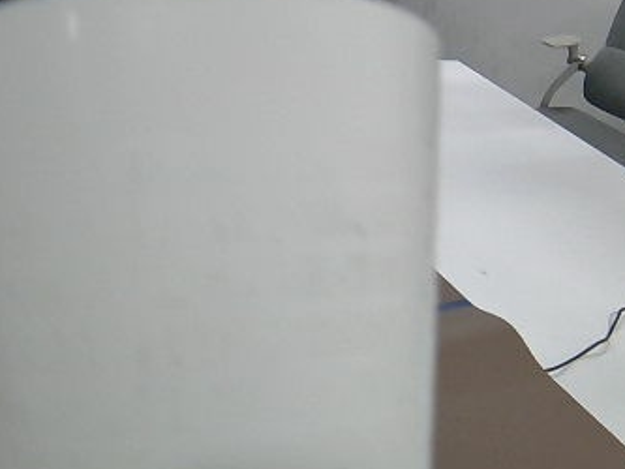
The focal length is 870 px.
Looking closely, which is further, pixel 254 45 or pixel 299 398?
pixel 299 398

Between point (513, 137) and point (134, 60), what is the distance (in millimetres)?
1384

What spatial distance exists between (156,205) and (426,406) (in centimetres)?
8.1

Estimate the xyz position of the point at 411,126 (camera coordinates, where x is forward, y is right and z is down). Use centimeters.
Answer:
(16.1, 1.8, -2.0)

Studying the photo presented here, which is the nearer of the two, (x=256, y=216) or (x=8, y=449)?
(x=256, y=216)

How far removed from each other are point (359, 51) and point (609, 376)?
867 millimetres

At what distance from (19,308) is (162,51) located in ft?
0.166

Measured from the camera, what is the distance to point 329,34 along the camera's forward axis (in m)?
0.140

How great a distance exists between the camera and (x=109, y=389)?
0.144 m

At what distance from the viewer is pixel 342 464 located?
0.159 meters

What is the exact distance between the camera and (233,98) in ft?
0.422

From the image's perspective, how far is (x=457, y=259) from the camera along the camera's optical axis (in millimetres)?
1071

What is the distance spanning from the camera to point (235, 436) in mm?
148

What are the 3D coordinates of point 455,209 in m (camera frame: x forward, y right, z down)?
(1.183, 0.192, -0.034)

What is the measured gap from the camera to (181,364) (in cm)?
14.3

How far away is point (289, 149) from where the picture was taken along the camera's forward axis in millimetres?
137

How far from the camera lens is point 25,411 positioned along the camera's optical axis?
15.1cm

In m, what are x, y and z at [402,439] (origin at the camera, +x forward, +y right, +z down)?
(0.170, 0.017, 0.040)

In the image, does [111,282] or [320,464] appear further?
[320,464]

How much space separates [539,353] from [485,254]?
18.8 centimetres

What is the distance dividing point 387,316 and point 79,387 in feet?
0.187
